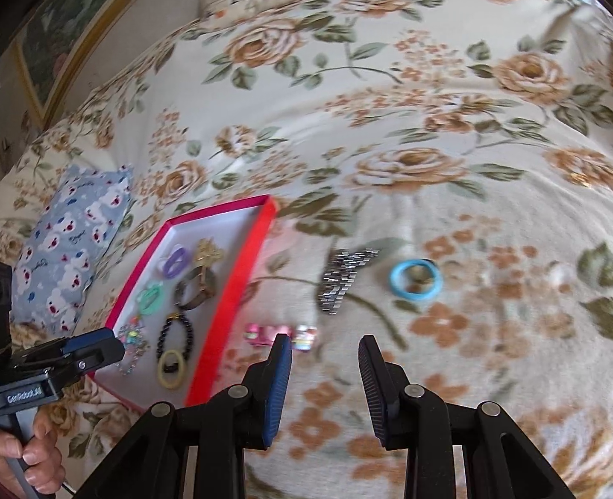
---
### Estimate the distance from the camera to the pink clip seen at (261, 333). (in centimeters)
21.4 cm.

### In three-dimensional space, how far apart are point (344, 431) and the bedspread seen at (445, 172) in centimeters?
It comes to 28.5 cm.

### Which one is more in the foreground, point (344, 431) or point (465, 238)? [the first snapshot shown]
The nearer one is point (344, 431).

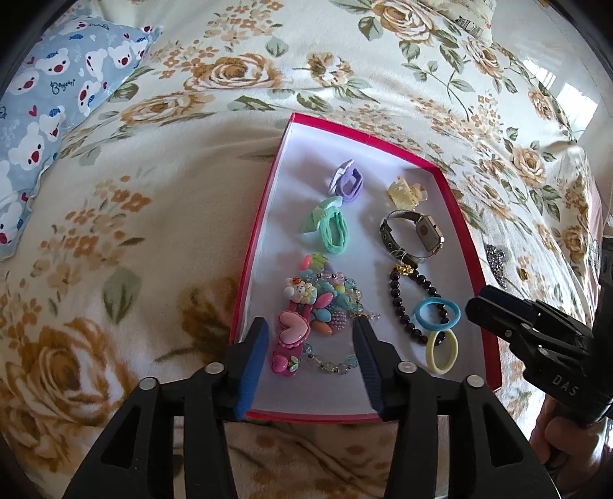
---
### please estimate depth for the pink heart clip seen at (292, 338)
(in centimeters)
Approximately 12.9 cm.

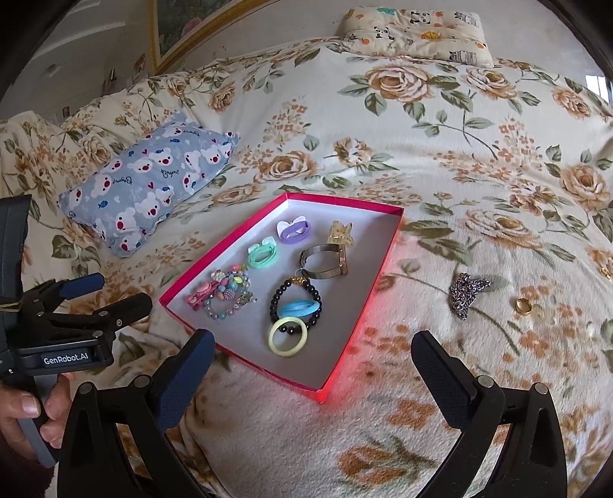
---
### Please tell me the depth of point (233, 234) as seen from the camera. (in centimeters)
It's 32.6 cm away.

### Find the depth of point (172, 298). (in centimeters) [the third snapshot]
The camera is 24.8 cm from point (172, 298).

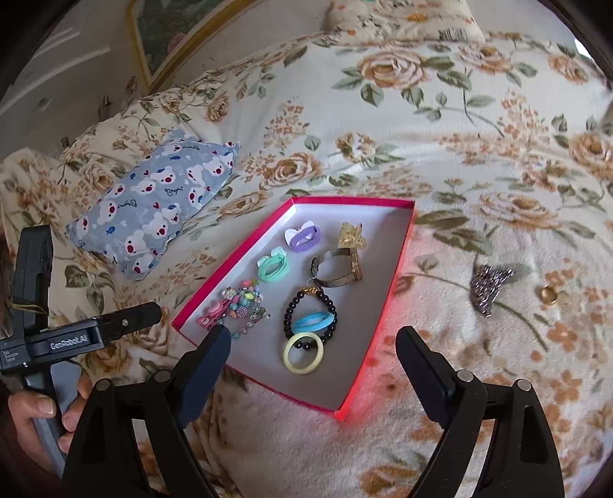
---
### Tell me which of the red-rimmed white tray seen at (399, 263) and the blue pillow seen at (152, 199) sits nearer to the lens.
The red-rimmed white tray.

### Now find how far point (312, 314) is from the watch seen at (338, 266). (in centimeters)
approx 7.5 cm

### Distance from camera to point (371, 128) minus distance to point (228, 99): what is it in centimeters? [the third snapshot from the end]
Point (371, 128) sits 5.4 cm further back.

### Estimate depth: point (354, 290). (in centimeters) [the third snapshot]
24.5 cm or so.

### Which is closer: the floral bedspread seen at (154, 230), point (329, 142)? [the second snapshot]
The nearer one is the floral bedspread seen at (154, 230).

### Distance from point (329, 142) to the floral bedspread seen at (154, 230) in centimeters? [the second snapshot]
Estimated: 21.6 cm.

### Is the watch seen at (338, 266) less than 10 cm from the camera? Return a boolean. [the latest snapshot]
false

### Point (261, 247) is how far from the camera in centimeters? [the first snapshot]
31.5 cm, roughly.

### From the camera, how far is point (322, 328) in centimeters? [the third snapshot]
21.3 cm from the camera.

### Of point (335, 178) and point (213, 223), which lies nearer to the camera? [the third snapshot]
Should be point (213, 223).

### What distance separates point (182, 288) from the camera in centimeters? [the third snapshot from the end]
Point (182, 288) sits about 15.0 cm away.

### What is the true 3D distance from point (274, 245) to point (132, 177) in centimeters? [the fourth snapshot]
Approximately 53.7 cm.

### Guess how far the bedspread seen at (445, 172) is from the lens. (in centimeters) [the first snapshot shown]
It's roughly 27.2 cm from the lens.

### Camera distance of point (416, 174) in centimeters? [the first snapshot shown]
Roughly 28.9 cm from the viewpoint.

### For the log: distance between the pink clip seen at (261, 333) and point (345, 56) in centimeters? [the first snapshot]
About 53.3 cm.

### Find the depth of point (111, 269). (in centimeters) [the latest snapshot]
Looks like 47.0 cm.

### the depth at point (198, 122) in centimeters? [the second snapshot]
The depth is 25.7 cm.

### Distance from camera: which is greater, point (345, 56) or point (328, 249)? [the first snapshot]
Point (345, 56) is further.

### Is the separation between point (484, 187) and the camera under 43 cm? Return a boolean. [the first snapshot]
true

